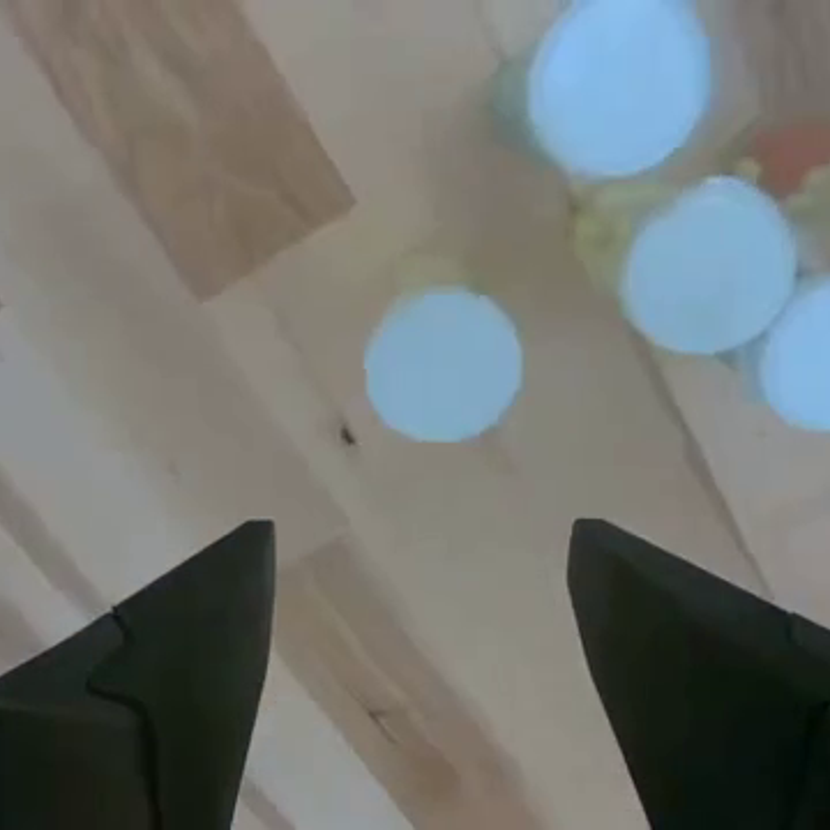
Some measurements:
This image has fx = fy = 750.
The horizontal offset in the image from the tool tip to the white cap at (446, 358) is 4 mm to the right.
The vertical component of the white cap at (446, 358)'s offset from the gripper axis, in the wrist image, is 21 mm up.
Along the gripper's pointing direction, the white cap at (446, 358) lies ahead of the fingertips by 25 mm.
